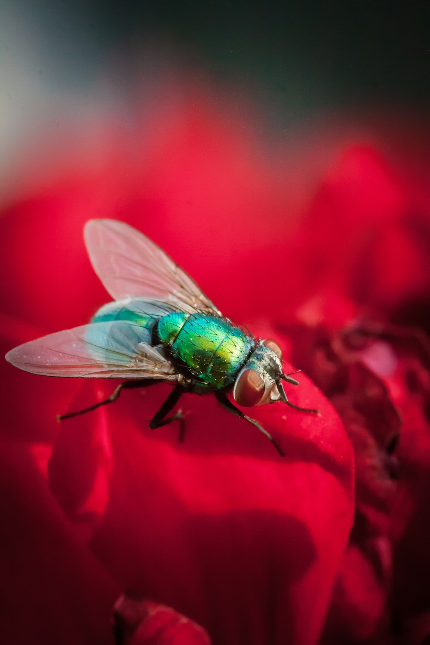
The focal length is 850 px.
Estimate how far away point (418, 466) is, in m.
0.03
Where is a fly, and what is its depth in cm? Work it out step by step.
Position in the image: (158, 335)
Endpoints: (99, 309), (317, 413)
Apparent span = sqrt((317 - 99)^2 + (413 - 309)^2) = 242 px
Actual span ≈ 1.0 cm
Depth = focal length * actual span / apparent span = 850 * 1.0 / 242 = 3.5 cm
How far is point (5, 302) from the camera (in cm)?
3.8
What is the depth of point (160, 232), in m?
0.04
